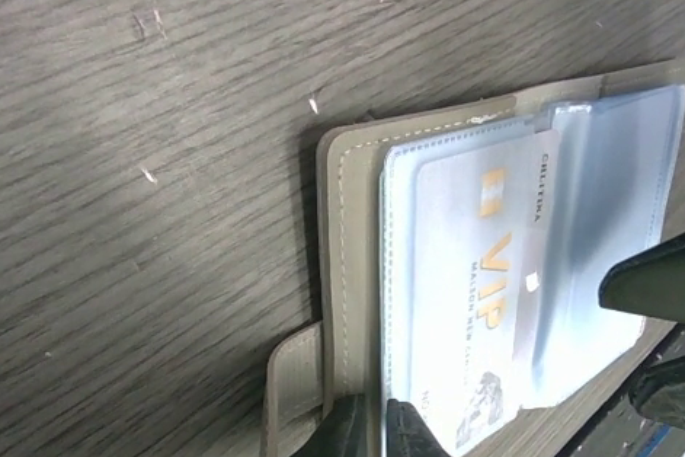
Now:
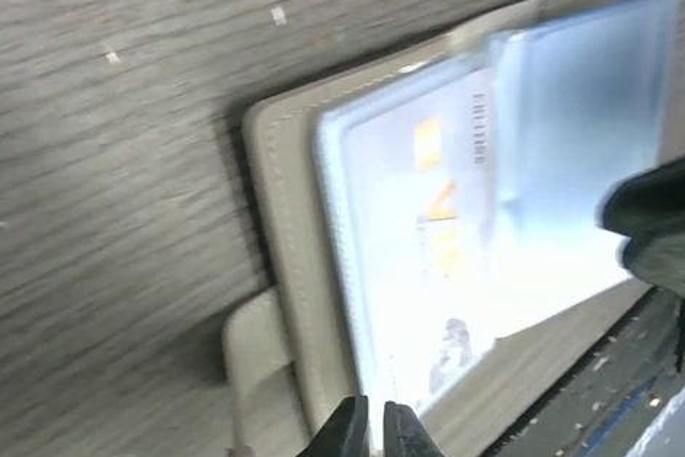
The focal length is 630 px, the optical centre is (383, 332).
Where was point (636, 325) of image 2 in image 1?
[683, 339]
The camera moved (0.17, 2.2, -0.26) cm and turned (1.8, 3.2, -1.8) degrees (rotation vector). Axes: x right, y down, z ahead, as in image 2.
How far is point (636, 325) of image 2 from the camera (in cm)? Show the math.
In image 1: (683, 339)
Lens distortion: small
Corrected for the turn = (683, 339) rotated by (-1.8, -3.2, 1.8) degrees = (641, 367)
Shift in y = 367 - 325 = 42 px
Pixels from centre = 367 - 332 = 35 px
Depth = (focal length * move down - pixels from centre * move ahead) / shift = (630 * 2.2 - 35 * (-0.26)) / 42 = (1386 - (-9.1)) / 42 = 1395.1 / 42 = 33.2 cm
